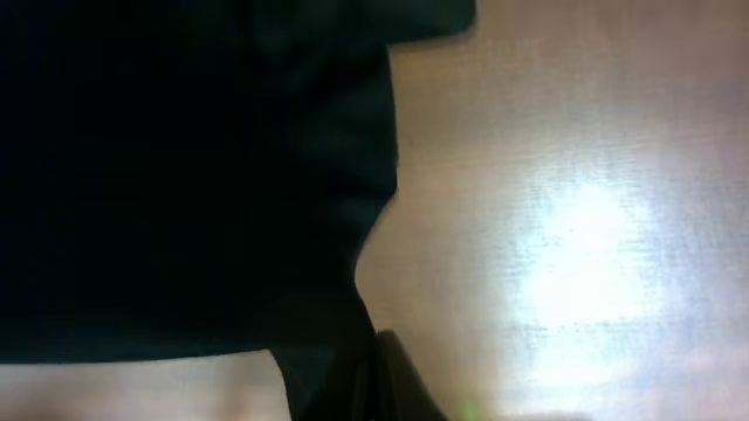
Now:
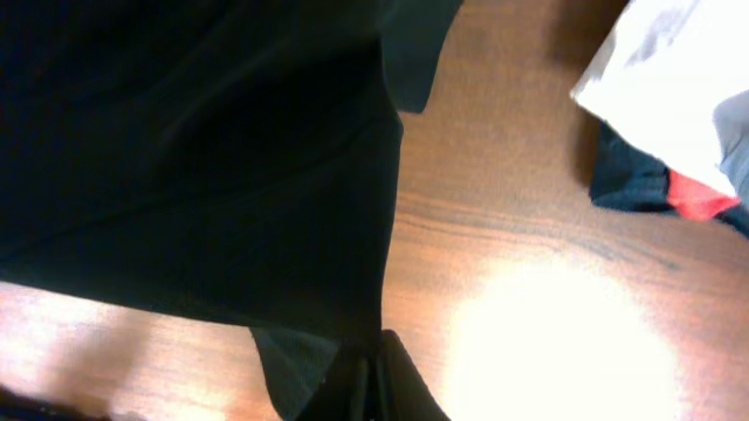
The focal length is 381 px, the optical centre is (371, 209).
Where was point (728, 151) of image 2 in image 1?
out of view
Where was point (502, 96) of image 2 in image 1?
out of view
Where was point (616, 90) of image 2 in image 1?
out of view
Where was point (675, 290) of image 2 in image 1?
out of view
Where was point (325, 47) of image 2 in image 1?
out of view
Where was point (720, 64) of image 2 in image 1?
out of view
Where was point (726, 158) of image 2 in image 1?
out of view
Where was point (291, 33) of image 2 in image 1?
out of view
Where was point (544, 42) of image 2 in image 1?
out of view
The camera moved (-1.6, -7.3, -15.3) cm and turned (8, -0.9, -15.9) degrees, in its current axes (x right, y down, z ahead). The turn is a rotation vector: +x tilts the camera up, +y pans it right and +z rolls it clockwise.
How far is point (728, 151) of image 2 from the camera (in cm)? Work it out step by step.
In image 1: out of view, so can't triangulate
Estimated depth ≈ 22.7 cm
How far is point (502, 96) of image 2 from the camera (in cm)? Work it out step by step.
In image 1: out of view, so can't triangulate
Estimated depth ≈ 30.1 cm
